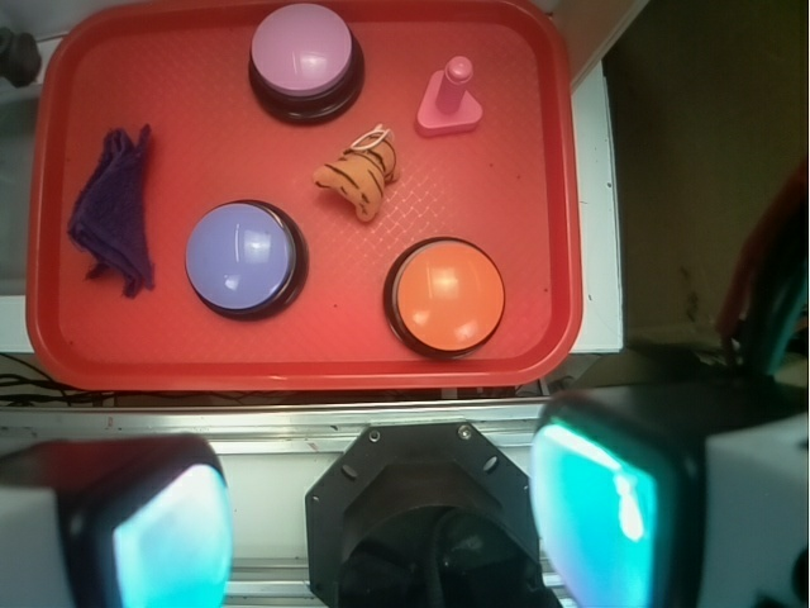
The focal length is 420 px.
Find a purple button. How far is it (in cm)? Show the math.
Location: (246, 256)
Edges: (186, 259), (296, 259)
Size in the image = 296 − 186 = 110 px
Physical size ≈ 7.4 cm
Distance = focal length × physical size / size in the image = 420 × 7.4 / 110 = 28.3 cm
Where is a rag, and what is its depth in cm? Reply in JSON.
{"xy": [114, 208], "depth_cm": 27.6}
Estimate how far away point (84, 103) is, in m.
0.310
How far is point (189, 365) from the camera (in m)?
0.298
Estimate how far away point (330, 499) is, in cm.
26.8
